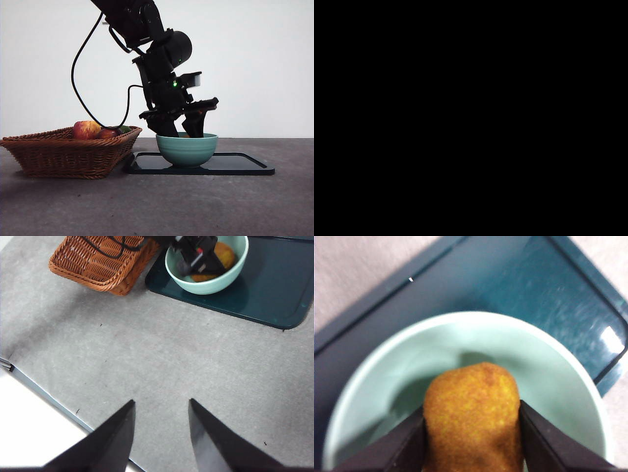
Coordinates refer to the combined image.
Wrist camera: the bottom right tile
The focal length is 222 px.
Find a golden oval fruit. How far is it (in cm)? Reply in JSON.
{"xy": [471, 418], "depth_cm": 9.1}
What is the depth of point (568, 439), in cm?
8.2
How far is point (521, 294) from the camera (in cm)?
16.6
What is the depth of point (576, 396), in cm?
11.1
